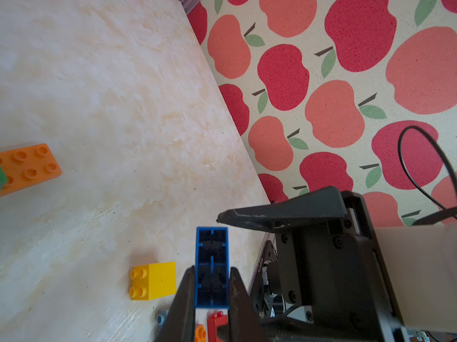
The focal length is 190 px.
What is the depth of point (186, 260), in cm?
29.1
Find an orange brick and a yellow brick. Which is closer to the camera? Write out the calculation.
Orange brick: pixel (30, 166), depth ~ 17.0 cm
Yellow brick: pixel (154, 277), depth ~ 20.7 cm
Depths: 17.0 < 20.7
Answer: orange brick
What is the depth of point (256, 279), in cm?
42.1
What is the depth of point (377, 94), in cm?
51.6
